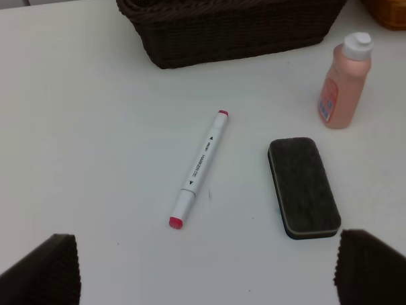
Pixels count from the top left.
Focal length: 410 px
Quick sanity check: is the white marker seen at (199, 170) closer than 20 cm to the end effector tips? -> No.
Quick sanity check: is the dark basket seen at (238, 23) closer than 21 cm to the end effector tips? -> No.
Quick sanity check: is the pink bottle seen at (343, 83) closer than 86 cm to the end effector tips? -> Yes.
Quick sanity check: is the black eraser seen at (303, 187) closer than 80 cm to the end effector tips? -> Yes.
